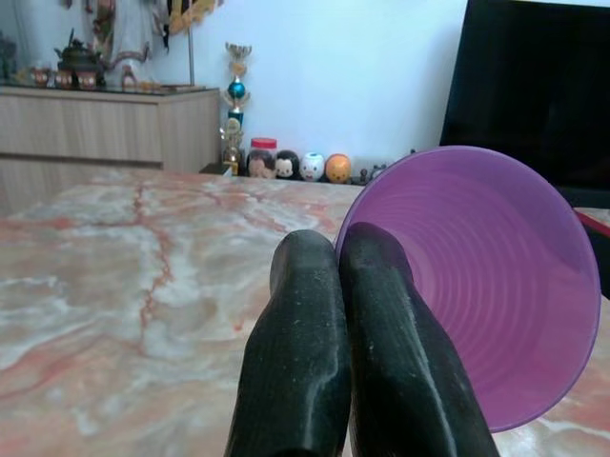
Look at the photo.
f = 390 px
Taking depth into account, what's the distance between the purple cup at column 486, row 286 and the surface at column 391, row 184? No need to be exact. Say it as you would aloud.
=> five centimetres
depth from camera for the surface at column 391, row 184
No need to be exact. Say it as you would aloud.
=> twelve centimetres
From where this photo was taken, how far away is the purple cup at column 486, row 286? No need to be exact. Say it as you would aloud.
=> fourteen centimetres
